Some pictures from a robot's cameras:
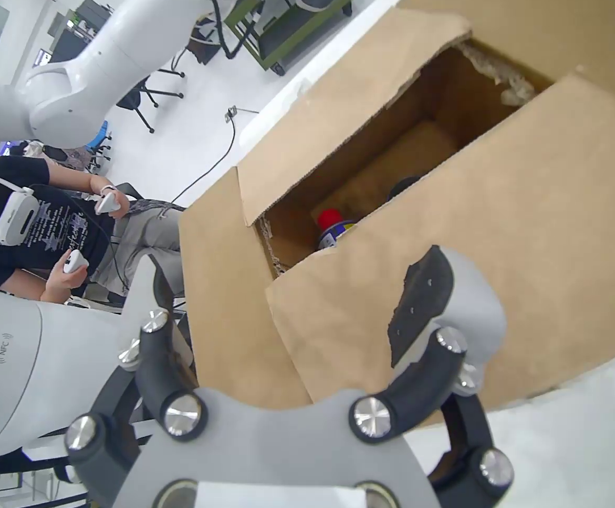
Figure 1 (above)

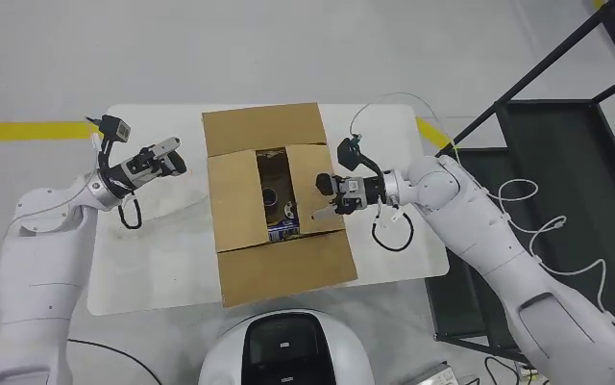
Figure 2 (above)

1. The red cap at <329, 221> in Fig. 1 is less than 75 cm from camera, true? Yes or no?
Yes.
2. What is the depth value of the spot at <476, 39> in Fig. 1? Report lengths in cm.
17.6 cm.
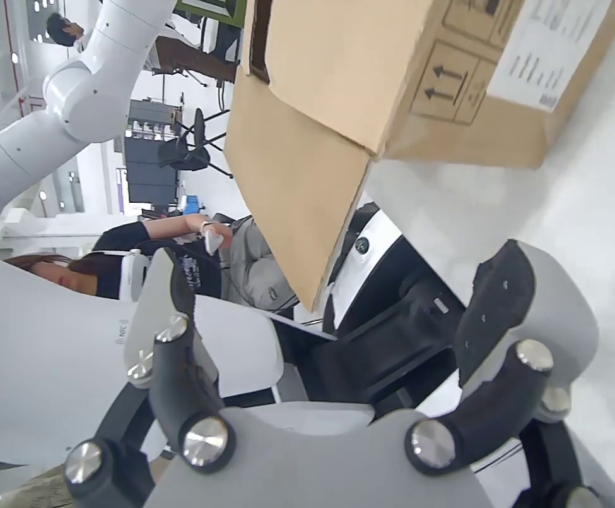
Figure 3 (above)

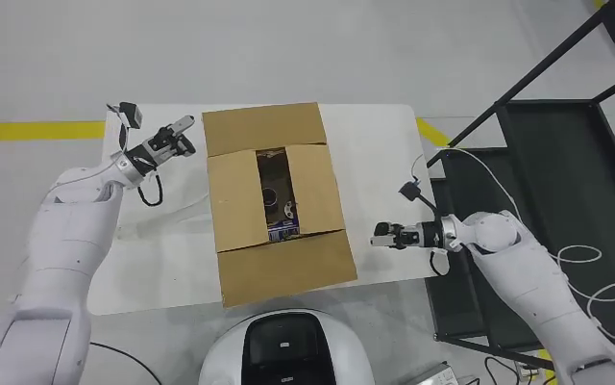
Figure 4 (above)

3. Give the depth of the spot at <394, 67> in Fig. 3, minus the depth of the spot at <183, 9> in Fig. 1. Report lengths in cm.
-14.1 cm.
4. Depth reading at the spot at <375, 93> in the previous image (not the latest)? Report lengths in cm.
13.7 cm.
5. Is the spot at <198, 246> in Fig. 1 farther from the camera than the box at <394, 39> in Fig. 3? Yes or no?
Yes.
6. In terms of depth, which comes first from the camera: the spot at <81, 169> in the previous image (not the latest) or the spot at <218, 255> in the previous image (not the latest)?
The spot at <218, 255> in the previous image (not the latest).
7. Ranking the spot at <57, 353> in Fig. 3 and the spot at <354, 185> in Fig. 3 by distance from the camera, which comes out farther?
The spot at <57, 353> in Fig. 3.
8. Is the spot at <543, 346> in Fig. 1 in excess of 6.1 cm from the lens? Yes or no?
Yes.
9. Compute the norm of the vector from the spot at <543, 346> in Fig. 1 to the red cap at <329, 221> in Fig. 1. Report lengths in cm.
25.9 cm.
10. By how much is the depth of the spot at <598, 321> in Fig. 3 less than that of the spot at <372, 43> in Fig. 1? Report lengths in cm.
4.9 cm.
